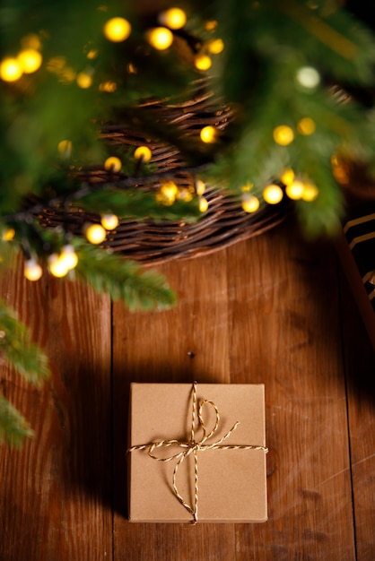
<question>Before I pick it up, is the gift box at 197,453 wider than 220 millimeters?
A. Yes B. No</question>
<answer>B. No</answer>
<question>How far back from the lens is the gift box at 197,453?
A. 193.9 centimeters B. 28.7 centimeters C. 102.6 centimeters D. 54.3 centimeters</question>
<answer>C. 102.6 centimeters</answer>
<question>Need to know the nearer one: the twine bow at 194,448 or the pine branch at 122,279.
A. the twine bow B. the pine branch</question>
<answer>B. the pine branch</answer>
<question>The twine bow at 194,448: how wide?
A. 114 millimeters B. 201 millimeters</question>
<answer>A. 114 millimeters</answer>
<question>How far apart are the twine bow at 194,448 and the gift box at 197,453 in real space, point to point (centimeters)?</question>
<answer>0.8 centimeters</answer>
